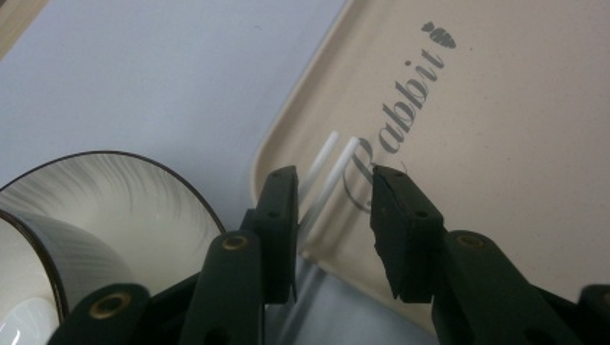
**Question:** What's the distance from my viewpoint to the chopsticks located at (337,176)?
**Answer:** Around 14.7 cm.

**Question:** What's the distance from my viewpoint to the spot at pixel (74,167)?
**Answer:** Around 15.4 cm.

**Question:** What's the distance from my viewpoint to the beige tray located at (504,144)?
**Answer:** Around 13.5 cm.

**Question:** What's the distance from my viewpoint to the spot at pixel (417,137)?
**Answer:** Around 14.4 cm.

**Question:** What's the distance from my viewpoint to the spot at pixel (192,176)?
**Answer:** Around 16.9 cm.

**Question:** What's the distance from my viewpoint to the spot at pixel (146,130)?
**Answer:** Around 18.5 cm.

